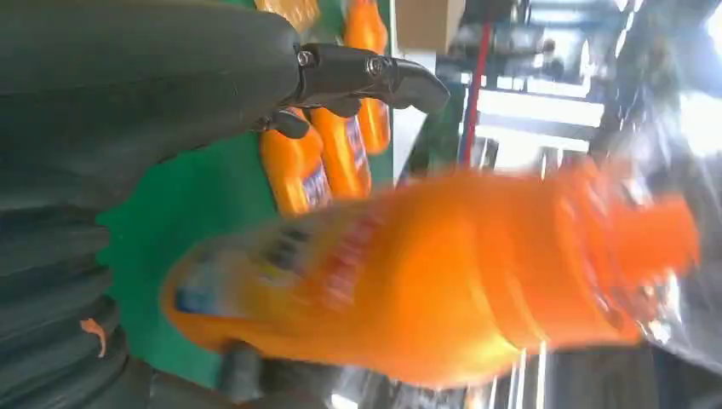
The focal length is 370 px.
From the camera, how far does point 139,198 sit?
30.1 centimetres

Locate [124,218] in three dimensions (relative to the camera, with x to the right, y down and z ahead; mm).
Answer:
(-195, 10, 292)

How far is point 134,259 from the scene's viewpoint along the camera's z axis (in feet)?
1.01

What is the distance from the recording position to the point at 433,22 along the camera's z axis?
33.83 inches

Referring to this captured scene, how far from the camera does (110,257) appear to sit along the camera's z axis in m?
0.28

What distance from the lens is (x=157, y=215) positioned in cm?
32.5

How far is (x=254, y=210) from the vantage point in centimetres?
46.9

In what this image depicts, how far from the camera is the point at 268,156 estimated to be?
450mm

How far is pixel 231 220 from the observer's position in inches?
16.78

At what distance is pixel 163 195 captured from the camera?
330 mm
